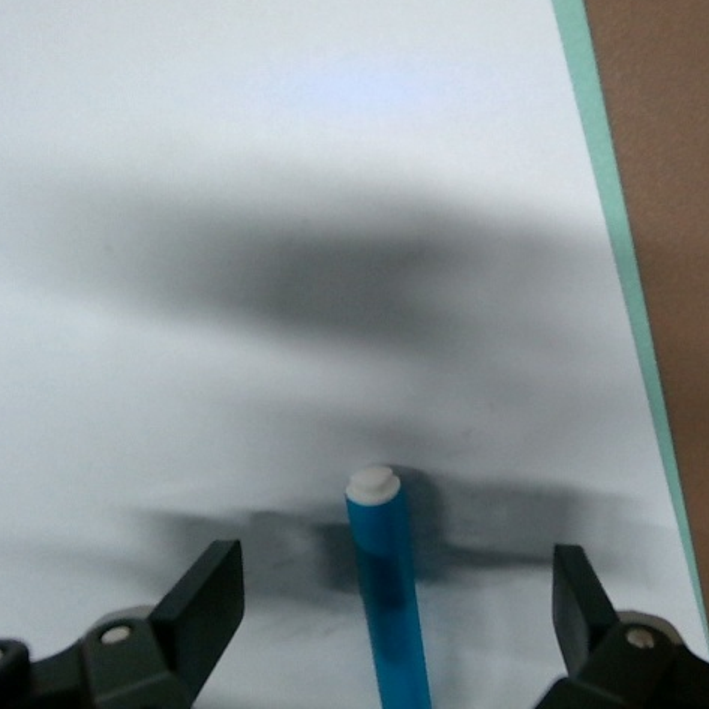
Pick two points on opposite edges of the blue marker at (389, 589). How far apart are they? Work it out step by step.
Physical span: about 1.6 cm
Edges: (360, 593), (415, 586)
Span in pixels = sqrt((415 - 360)^2 + (593 - 586)^2) = 55 px
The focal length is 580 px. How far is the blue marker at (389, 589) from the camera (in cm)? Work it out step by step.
Distance from the camera = focal length * physical span / span in pixels = 580 * 1.6 / 55 = 16.9 cm
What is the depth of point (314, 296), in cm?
15.4
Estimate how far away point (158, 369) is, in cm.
15.6
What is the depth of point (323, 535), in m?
0.172
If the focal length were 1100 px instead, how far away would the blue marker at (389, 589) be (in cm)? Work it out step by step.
Distance from the camera = focal length * physical span / span in pixels = 1100 * 1.6 / 55 = 32.0 cm
